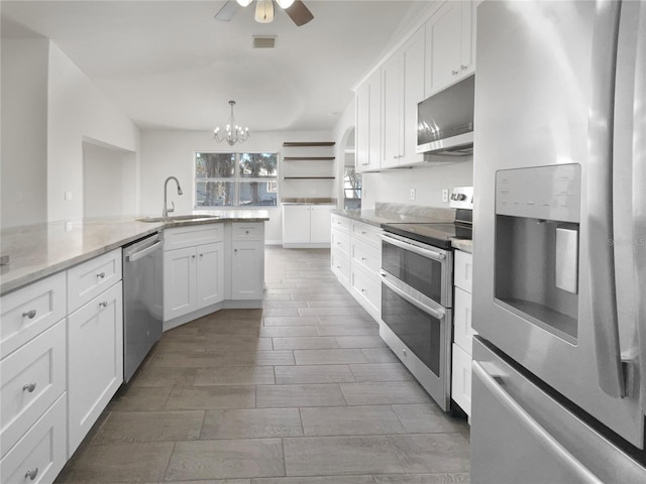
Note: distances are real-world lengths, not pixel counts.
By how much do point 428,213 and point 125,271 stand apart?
2.62 m

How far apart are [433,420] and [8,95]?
5.06m

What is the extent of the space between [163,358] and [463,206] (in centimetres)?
221

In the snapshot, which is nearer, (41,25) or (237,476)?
(237,476)

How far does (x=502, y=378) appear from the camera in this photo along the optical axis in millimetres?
1076

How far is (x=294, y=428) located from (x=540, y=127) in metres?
1.65

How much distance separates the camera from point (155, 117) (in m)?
8.26

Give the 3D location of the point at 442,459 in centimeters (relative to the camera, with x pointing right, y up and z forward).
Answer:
(47, -86, 179)

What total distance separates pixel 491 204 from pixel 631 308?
0.48m

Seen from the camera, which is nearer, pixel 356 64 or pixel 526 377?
pixel 526 377

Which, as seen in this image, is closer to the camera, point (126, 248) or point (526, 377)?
point (526, 377)

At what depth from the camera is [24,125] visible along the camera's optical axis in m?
4.67

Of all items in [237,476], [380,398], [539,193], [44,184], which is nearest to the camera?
[539,193]

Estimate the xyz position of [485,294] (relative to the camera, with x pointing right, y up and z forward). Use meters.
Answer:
(0.42, -0.14, 1.17)

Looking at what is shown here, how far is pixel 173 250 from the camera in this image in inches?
136

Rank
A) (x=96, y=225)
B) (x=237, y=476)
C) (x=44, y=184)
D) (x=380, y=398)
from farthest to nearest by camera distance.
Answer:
(x=44, y=184) → (x=96, y=225) → (x=380, y=398) → (x=237, y=476)

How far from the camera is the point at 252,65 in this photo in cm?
559

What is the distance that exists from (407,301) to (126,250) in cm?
155

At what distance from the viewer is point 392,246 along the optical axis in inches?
114

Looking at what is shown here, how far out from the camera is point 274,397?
2.34 metres

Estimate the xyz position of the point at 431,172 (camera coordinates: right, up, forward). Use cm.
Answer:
(97, 62, 404)

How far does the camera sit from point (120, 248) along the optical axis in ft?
7.48

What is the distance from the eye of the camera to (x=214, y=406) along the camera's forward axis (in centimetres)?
222
